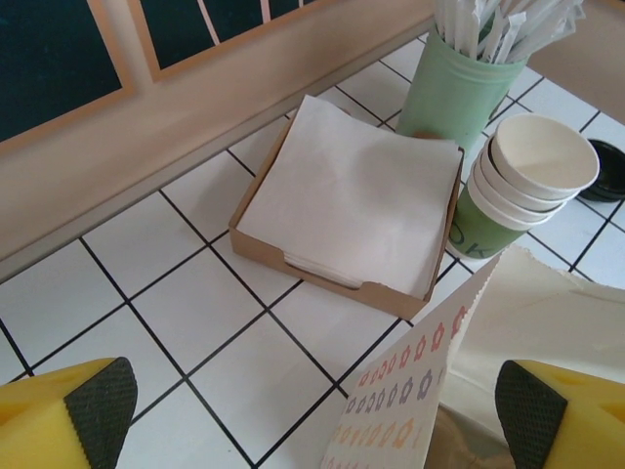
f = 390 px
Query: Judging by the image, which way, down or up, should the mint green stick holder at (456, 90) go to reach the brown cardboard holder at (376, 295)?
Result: Down
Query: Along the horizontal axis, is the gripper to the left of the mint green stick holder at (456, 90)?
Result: Yes
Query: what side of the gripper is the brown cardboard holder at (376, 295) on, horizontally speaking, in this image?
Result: Right
